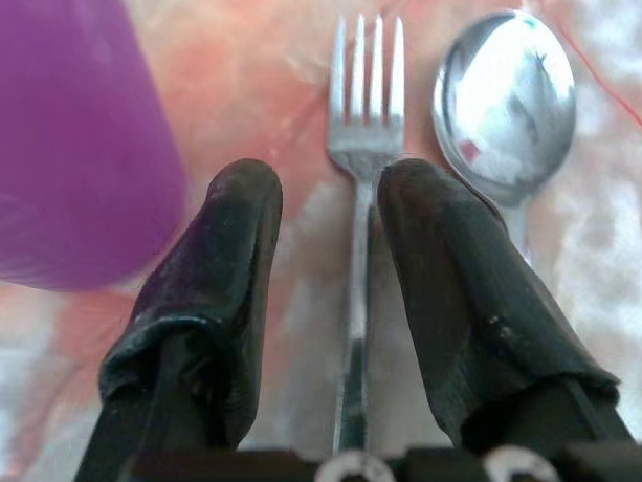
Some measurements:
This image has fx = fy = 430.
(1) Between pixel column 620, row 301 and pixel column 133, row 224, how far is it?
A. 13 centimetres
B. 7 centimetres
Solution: A.
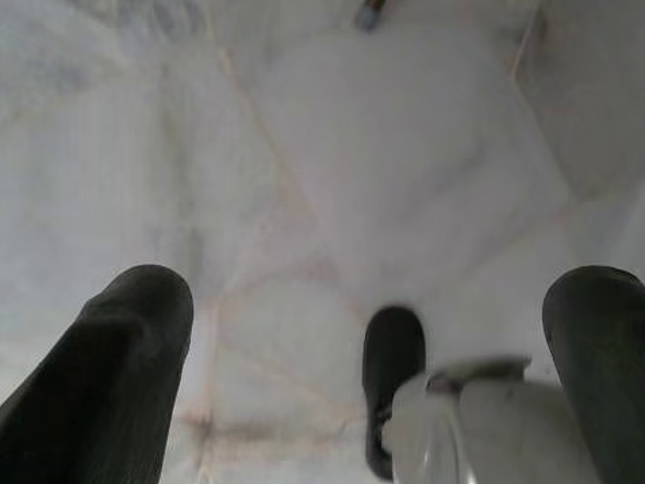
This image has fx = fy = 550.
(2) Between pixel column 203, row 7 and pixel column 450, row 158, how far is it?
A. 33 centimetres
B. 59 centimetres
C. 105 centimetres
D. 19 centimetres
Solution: A.
